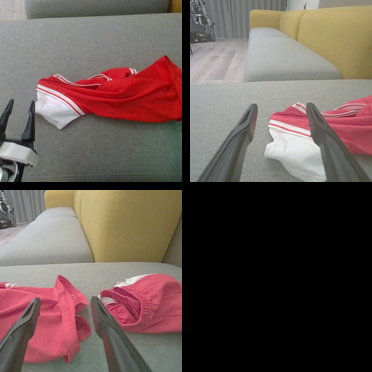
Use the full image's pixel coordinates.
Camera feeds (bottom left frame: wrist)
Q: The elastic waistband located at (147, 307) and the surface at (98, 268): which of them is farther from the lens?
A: The surface at (98, 268).
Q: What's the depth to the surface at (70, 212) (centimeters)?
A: Approx. 192.6cm.
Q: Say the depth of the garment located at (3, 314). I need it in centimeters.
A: Approx. 16.8cm.
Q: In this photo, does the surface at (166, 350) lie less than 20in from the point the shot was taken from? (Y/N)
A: Y.
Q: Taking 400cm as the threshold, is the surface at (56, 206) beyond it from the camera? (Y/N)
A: N.
